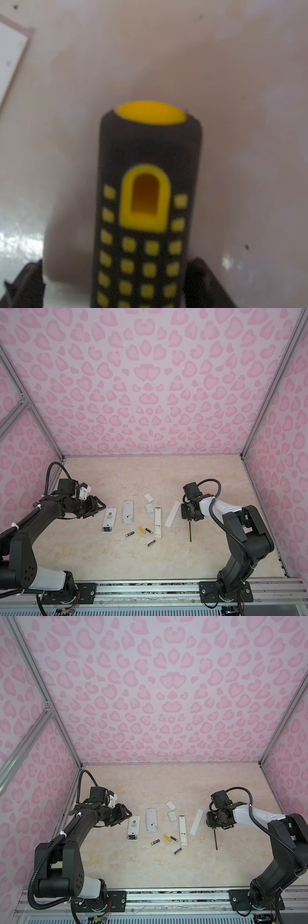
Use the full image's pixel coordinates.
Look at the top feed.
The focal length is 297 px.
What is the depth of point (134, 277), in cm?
7.2
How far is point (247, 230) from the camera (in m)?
0.094
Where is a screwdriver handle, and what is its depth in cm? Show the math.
Position in the image: (147, 234)
Edge pixels: (94, 236), (188, 241)
Size in the image = √((188 − 94)² + (241 − 236)²) = 94 px
True size ≈ 2.3 cm
Distance = focal length × true size ÷ size in the image = 297 × 2.3 ÷ 94 = 7.3 cm
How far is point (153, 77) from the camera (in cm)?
9.0
